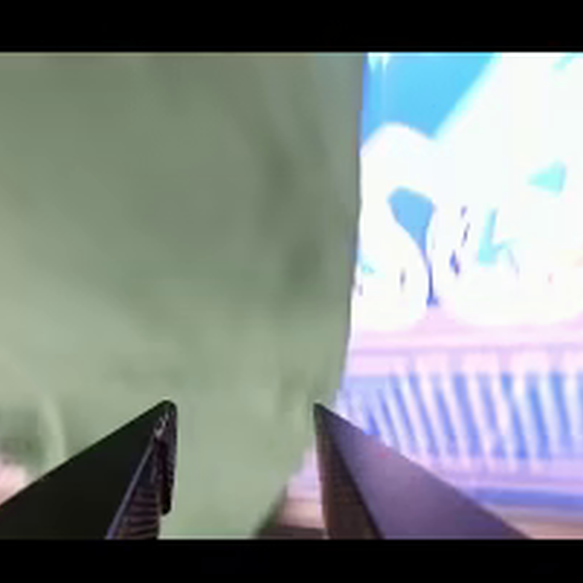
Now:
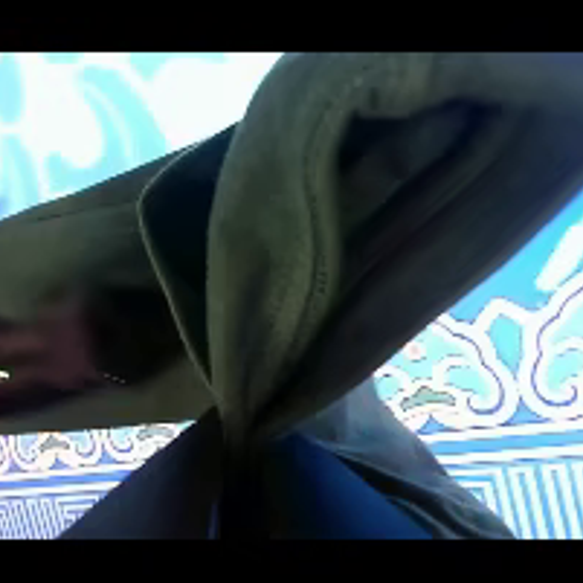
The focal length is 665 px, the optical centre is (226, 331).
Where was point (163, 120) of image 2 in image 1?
out of view
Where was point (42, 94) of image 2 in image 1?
out of view
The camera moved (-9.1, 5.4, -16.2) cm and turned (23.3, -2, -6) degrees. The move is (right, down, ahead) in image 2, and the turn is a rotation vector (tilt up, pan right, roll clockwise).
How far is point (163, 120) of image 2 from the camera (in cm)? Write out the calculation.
Same point in image 1: out of view, so can't triangulate
Estimated depth ≈ 47.4 cm
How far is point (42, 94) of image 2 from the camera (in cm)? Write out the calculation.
Same point in image 1: out of view, so can't triangulate
Estimated depth ≈ 51.3 cm
